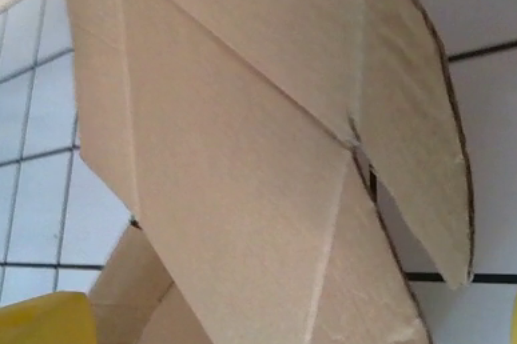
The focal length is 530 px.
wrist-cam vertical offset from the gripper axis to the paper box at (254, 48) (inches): up: 1
